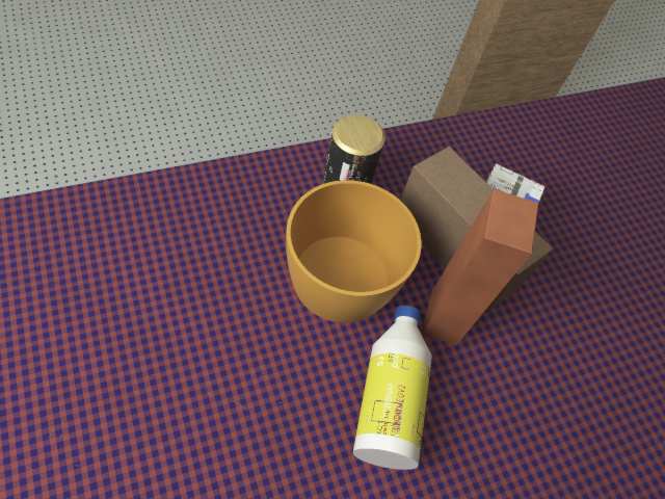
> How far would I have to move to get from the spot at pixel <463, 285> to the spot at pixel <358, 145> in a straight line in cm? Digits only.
22
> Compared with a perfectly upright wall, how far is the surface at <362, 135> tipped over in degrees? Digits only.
90
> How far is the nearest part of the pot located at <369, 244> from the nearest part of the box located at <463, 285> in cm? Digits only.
4
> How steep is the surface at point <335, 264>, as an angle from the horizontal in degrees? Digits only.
0
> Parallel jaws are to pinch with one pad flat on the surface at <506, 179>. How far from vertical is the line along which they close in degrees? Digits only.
0
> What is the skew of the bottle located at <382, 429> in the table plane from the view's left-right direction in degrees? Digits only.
78
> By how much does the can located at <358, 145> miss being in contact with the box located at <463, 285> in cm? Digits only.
15
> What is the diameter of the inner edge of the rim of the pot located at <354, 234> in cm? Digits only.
15
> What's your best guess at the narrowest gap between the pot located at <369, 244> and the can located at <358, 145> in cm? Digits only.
3
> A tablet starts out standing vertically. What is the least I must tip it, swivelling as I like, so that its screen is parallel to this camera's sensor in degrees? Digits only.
58
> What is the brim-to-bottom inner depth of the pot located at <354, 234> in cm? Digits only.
10
